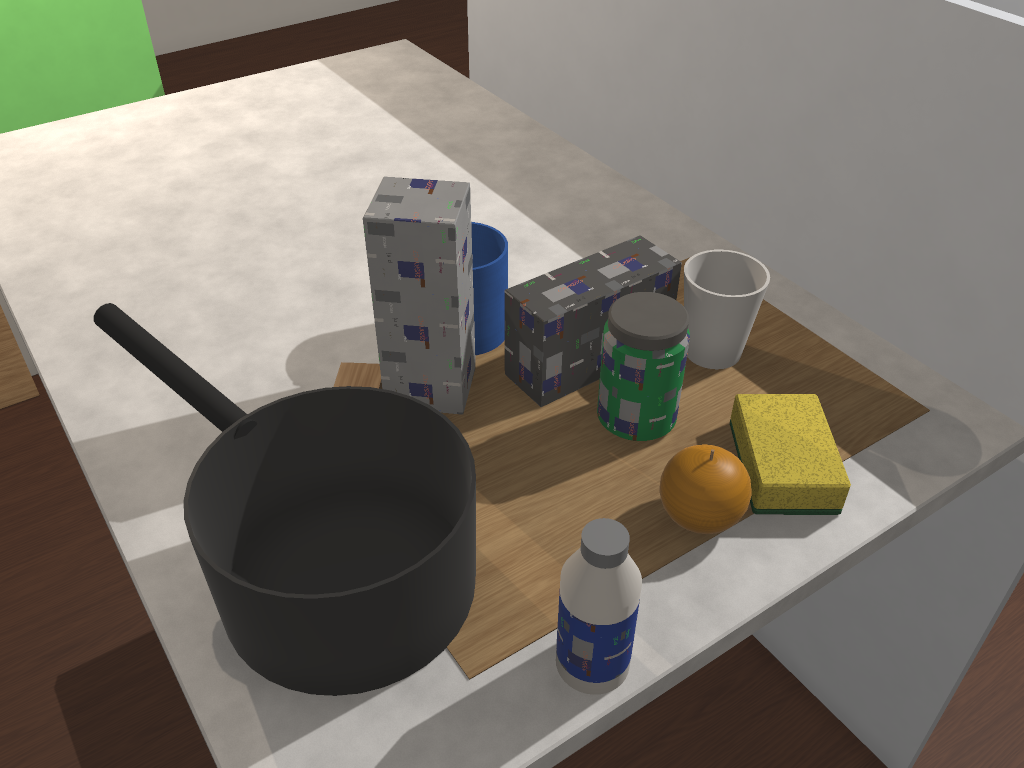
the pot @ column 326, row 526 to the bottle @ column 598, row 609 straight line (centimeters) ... 26.9
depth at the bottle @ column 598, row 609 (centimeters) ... 58.9
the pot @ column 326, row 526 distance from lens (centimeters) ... 76.0
